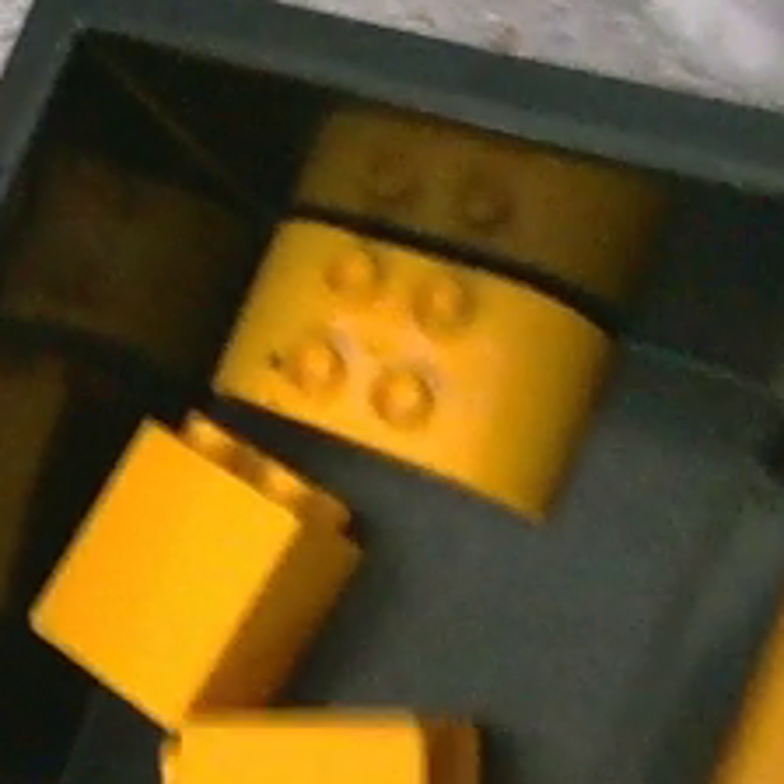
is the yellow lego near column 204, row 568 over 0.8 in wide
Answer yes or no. yes
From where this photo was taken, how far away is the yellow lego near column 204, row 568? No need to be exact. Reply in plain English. Approximately 8 in.
